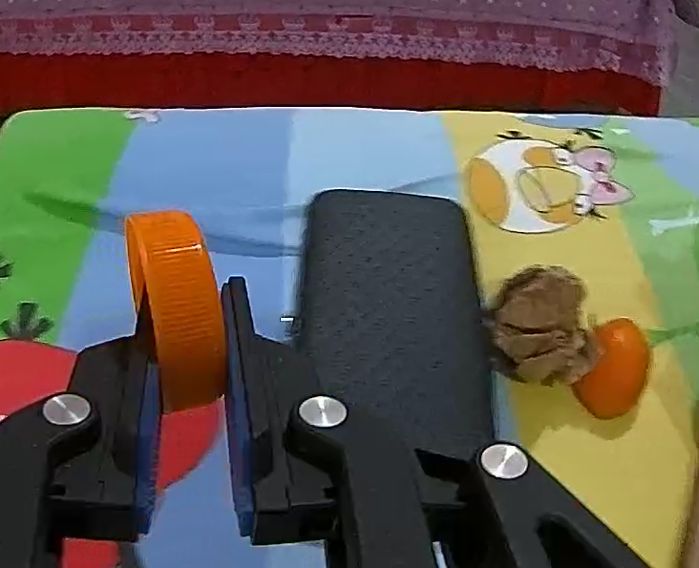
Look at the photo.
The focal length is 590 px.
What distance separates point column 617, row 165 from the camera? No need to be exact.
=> About 33 centimetres
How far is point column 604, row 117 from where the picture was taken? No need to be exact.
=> About 38 centimetres
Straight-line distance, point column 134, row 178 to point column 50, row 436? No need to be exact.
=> About 25 centimetres
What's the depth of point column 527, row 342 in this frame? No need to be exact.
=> About 22 centimetres
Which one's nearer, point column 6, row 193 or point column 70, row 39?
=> Point column 6, row 193
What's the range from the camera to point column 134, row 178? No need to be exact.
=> About 29 centimetres
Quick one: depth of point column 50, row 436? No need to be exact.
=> About 7 centimetres
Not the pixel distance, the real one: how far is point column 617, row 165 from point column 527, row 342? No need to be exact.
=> About 17 centimetres
